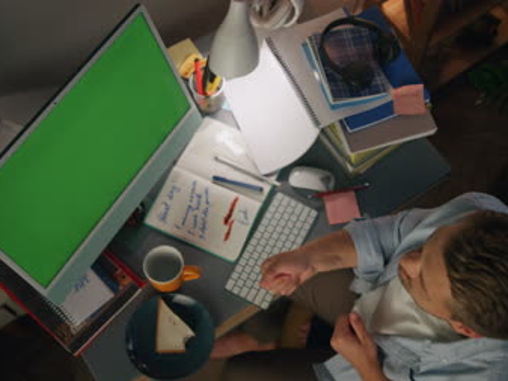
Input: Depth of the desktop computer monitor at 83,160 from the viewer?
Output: Around 1.32m.
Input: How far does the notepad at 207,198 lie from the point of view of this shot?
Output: Around 1.63m.
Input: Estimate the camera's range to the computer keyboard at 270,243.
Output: Around 1.62m.
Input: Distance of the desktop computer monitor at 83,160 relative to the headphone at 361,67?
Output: Around 0.63m.
